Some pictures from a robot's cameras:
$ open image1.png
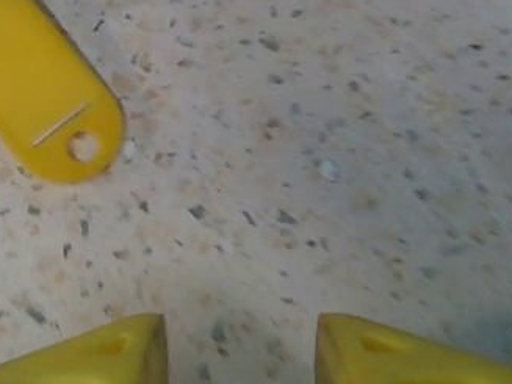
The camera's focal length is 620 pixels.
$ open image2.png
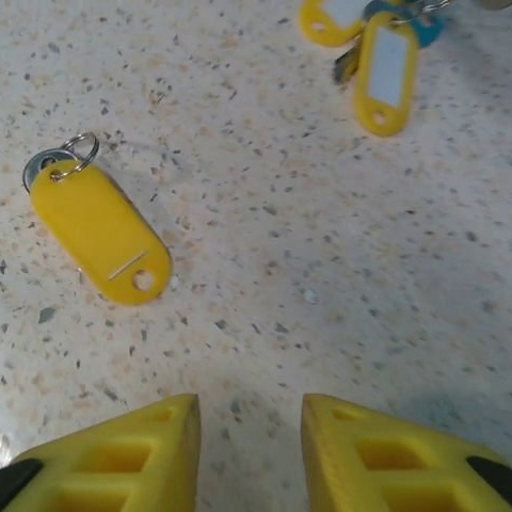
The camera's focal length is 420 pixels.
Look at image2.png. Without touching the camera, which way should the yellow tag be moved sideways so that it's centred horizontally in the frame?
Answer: Right
